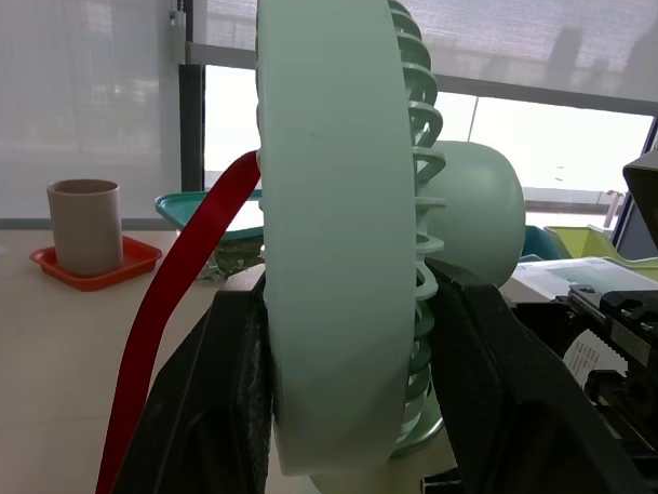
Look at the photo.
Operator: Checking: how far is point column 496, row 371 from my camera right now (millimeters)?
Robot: 61
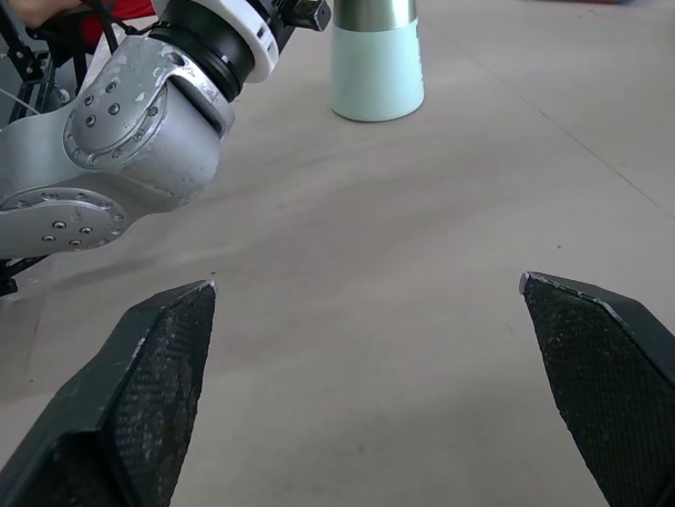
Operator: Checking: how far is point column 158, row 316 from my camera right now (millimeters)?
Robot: 73
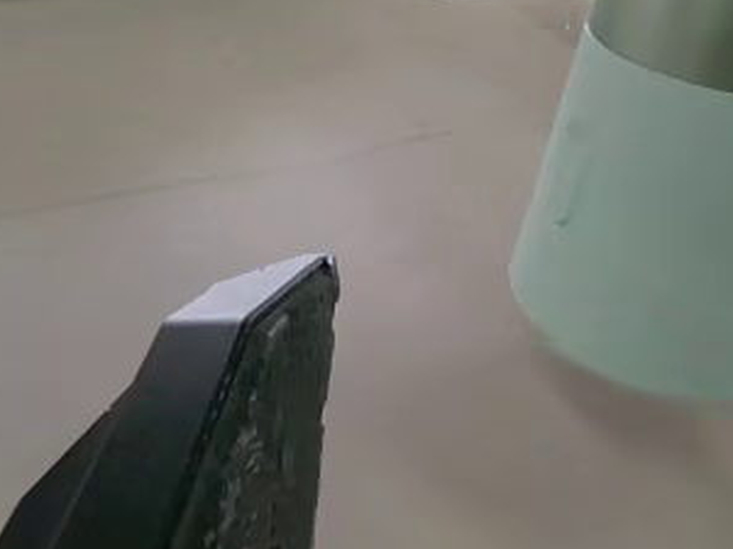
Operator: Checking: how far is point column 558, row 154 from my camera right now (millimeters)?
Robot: 214
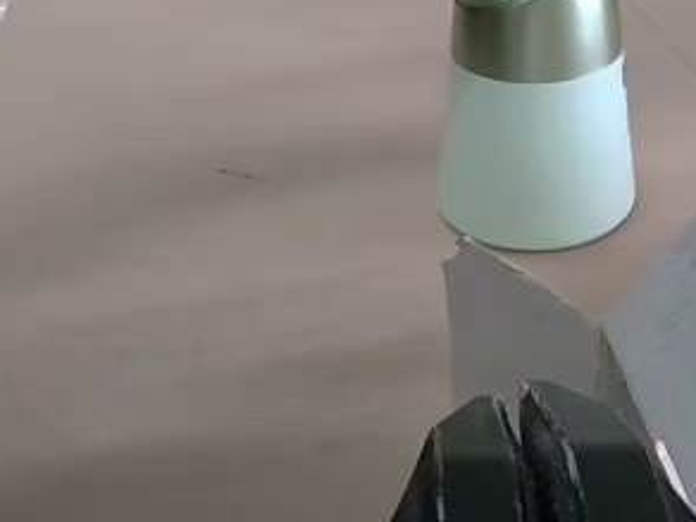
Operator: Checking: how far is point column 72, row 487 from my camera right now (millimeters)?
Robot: 285
